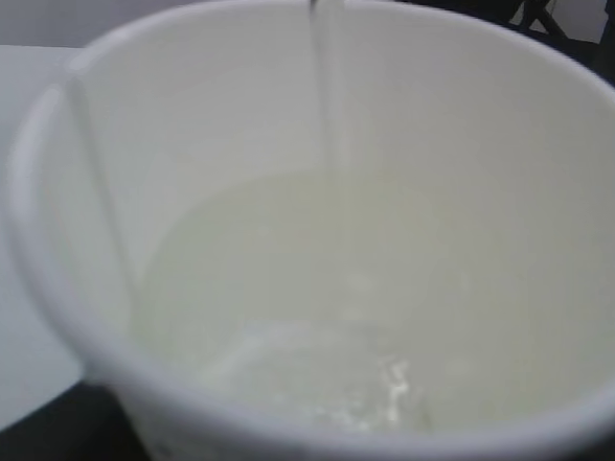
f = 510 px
Q: what depth is the surface at (24, 342) at
A: It's 25.0 cm away.
Q: Could you check if the surface at (39, 9) is closer to the camera than 40 cm?
A: Nope
Q: How far from the camera would you say the surface at (12, 66) is?
A: It's 52.3 cm away.
Q: From where this photo was taken, how far away is the surface at (109, 9)?
A: Roughly 71.1 cm from the viewpoint.
